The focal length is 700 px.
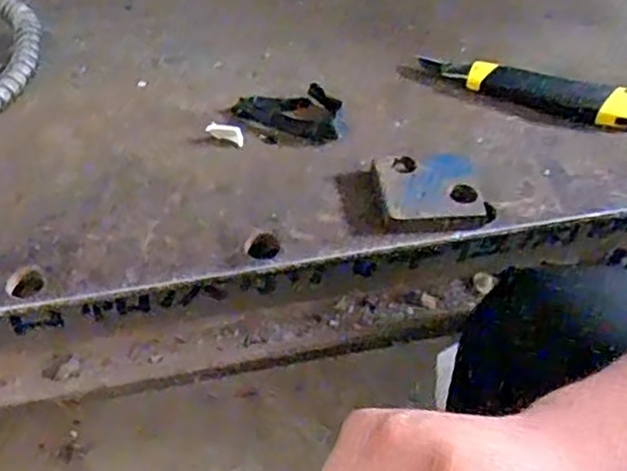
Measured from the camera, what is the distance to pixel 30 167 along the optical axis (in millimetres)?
500

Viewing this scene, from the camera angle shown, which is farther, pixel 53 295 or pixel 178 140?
pixel 178 140

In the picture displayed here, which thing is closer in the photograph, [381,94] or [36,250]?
[36,250]

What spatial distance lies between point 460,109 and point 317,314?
0.638 ft

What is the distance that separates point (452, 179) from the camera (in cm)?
48.4

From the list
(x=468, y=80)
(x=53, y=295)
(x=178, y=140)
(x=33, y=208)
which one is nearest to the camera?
(x=53, y=295)

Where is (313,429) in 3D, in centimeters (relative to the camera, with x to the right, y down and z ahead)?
(-0.1, 24.6, 91.7)

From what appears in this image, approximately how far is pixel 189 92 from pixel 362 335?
9.37 inches

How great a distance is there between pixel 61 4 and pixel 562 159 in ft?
1.66

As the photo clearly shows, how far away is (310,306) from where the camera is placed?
544mm

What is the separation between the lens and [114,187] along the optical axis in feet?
1.60

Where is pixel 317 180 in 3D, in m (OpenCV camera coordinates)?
(0.003, -0.039, 0.499)

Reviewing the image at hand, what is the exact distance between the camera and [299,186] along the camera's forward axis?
497 millimetres

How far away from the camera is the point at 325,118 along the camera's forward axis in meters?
0.53

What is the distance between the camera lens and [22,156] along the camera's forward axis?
50.7 cm

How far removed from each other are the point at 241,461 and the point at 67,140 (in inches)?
20.41

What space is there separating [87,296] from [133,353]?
4.09 inches

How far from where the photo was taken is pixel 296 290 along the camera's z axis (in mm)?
546

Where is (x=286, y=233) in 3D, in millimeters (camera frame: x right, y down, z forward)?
(-18, -1, 461)

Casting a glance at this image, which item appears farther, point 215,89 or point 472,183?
point 215,89

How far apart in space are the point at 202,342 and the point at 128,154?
151 mm

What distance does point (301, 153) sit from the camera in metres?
0.52

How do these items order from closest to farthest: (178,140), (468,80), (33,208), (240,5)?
(33,208) < (178,140) < (468,80) < (240,5)
